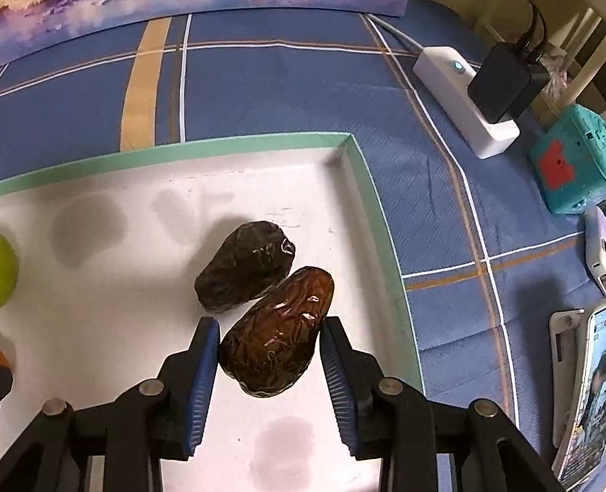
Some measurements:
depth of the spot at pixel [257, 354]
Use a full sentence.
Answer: In this image, the depth of the spot at pixel [257, 354] is roughly 10.3 cm.
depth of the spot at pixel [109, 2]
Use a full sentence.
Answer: In this image, the depth of the spot at pixel [109, 2] is roughly 22.4 cm.
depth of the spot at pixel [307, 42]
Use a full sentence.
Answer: In this image, the depth of the spot at pixel [307, 42] is roughly 26.7 cm.
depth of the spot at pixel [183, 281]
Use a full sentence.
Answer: In this image, the depth of the spot at pixel [183, 281] is roughly 17.4 cm.
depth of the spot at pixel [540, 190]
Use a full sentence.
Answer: In this image, the depth of the spot at pixel [540, 190] is roughly 24.7 cm.
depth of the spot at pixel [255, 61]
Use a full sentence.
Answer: In this image, the depth of the spot at pixel [255, 61] is roughly 24.4 cm.
